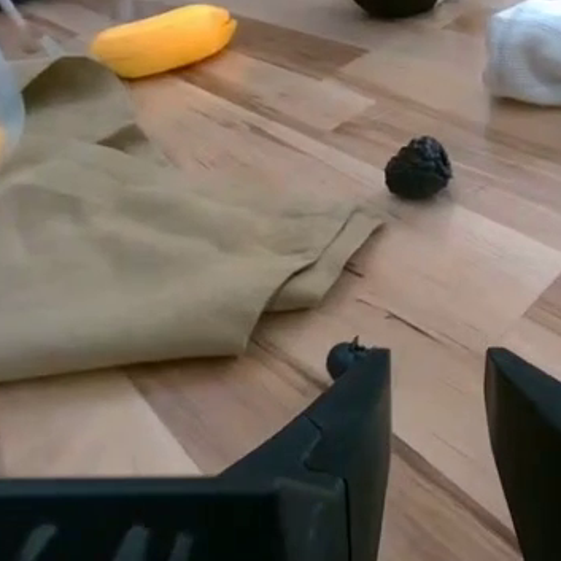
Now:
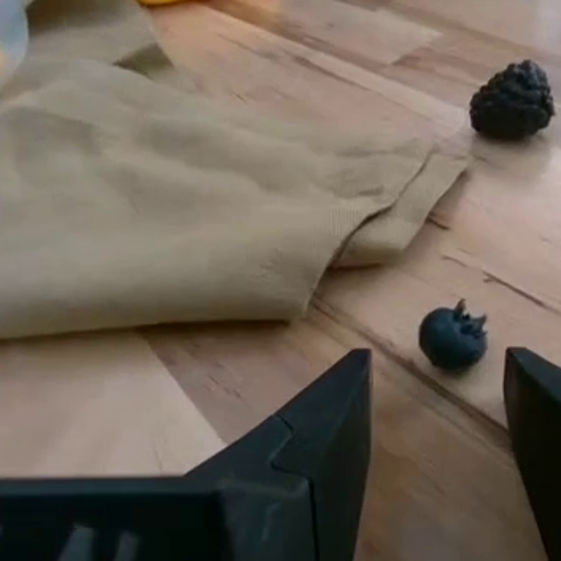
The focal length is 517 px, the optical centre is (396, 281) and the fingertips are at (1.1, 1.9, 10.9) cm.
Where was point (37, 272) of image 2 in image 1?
[39, 326]
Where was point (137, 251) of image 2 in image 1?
[118, 306]
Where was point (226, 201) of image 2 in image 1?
[188, 260]
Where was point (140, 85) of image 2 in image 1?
[120, 160]
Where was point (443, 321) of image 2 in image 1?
[342, 353]
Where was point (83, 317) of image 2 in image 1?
[76, 360]
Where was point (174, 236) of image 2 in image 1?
[147, 291]
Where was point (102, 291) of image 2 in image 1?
[90, 340]
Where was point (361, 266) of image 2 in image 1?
[291, 310]
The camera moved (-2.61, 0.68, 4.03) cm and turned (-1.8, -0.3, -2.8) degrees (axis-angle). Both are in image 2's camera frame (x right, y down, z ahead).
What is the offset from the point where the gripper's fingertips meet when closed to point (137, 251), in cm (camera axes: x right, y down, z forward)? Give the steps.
Same point in image 1: (118, 306)
Lens distortion: small
Without the rotation = (118, 306) rotated by (1.8, 0.3, 2.8) degrees = (121, 276)
Disparity in y = 276 - 251 = 25 px
Pixels from centre = 276 - 281 = -5 px
Depth = (focal length * move down - pixels from centre * move ahead) / disparity = (517 * 0.68 - (-5) * 4.03) / 25 = (351.56 - (-20.15)) / 25 = 371.71 / 25 = 14.9 cm
Right of the camera = (x - centre x) * depth / focal length = (137 - 396) * 14.9 / 517 = -7.5 cm
Down from the camera = (y - centre y) * depth / focal length = (251 - 281) * 14.9 / 517 = -0.9 cm
Offset = (right, down, depth) - fingertips = (-7.5, -0.9, 14.9) - (1.1, 1.9, 10.9) = (-8.6, -2.8, 4.0) cm
Between the fingers? no
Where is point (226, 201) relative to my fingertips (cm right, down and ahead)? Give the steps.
Same point in image 1: (188, 260)
Lens distortion: small
Without the rotation = (188, 260) rotated by (1.8, 0.3, 2.8) degrees = (192, 234)
Disparity in x = 192 - 226 = -34 px
Pixels from centre = 192 - 396 = -204 px
Depth = (focal length * move right - pixels from centre * move ahead) / disparity = (517 * (-2.61) - (-204) * 4.03) / (-34) = (-1349.37 - (-822.12)) / (-34) = -527.25 / (-34) = 15.5 cm
Right of the camera = (x - centre x) * depth / focal length = (226 - 396) * 15.5 / 517 = -5.1 cm
Down from the camera = (y - centre y) * depth / focal length = (201 - 281) * 15.5 / 517 = -2.4 cm
Offset = (right, down, depth) - fingertips = (-5.1, -2.4, 15.5) - (1.1, 1.9, 10.9) = (-6.2, -4.3, 4.6) cm
Between the fingers? no
